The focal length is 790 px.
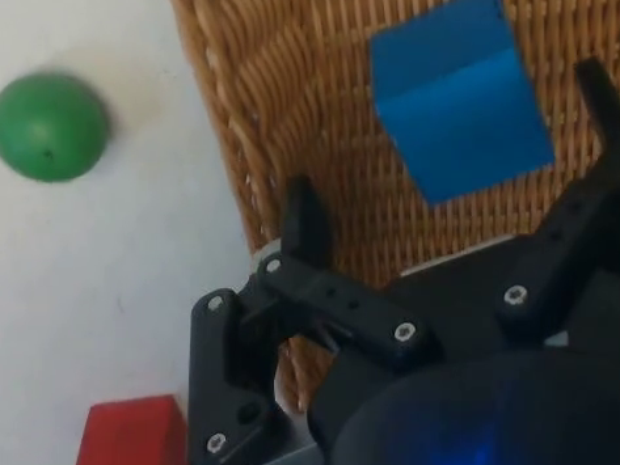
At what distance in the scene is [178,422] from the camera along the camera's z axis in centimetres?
47.6

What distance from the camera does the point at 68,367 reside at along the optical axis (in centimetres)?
45.8

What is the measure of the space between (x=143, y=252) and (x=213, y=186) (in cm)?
5.6

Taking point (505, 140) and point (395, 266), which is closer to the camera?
point (505, 140)

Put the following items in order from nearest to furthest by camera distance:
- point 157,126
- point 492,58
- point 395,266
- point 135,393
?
1. point 492,58
2. point 157,126
3. point 395,266
4. point 135,393

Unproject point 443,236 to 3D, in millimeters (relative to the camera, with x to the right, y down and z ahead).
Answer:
(63, 2, 371)

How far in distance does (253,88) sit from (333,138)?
0.065m

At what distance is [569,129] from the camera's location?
334 mm

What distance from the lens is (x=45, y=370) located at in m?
0.459

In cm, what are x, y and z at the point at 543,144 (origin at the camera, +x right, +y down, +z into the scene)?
(8.0, -3.0, 27.3)

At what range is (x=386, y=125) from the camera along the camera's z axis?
0.270 meters

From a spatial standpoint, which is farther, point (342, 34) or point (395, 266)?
point (395, 266)

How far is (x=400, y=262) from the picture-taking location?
0.381 metres

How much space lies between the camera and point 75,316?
1.413ft

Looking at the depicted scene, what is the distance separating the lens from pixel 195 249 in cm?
39.9

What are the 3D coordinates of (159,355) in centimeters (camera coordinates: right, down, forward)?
(-8.4, 6.9, 45.1)

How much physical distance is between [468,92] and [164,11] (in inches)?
5.11

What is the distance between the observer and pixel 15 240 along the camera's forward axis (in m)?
0.396

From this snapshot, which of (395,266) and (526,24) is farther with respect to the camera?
(395,266)

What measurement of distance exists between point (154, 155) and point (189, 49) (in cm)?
10.7

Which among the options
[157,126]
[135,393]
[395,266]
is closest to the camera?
[157,126]

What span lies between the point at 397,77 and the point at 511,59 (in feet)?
0.129

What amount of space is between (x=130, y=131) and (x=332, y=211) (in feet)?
0.311
